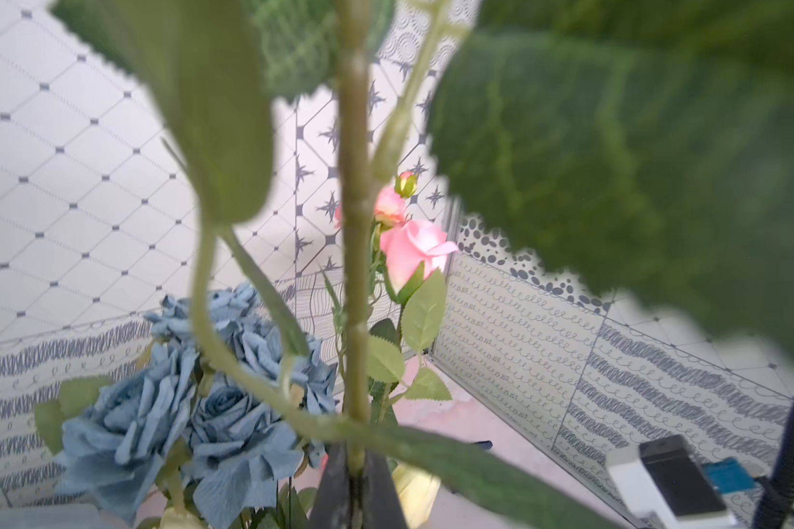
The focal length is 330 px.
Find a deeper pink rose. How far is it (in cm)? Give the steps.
Position in the image: (416, 242)
Edge pixels: (386, 262), (446, 237)
Size in the image = sqrt((446 - 386)^2 + (262 - 237)^2) = 65 px
Physical size ≈ 4.6 cm
Depth = focal length * physical size / size in the image = 330 * 4.6 / 65 = 23.4 cm
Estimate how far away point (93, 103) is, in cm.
34.4
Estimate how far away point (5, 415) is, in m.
0.391
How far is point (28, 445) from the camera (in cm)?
41.6
